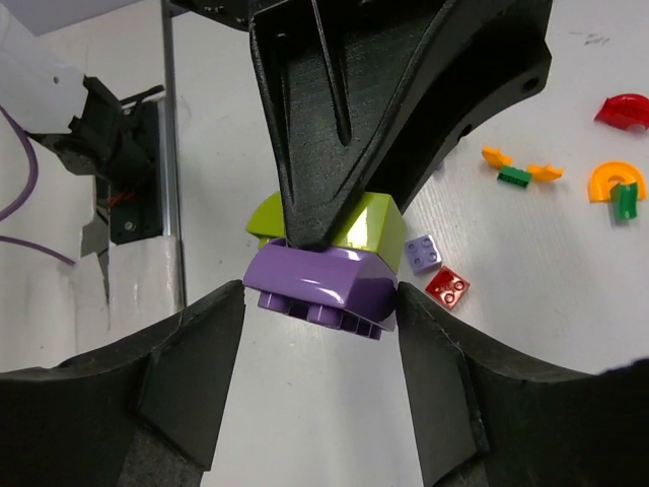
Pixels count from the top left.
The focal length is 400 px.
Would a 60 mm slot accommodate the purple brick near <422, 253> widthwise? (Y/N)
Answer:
Y
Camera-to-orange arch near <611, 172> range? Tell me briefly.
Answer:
Roughly 396 mm from the viewpoint.
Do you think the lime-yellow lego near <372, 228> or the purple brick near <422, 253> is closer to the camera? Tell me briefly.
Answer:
The lime-yellow lego, I think.
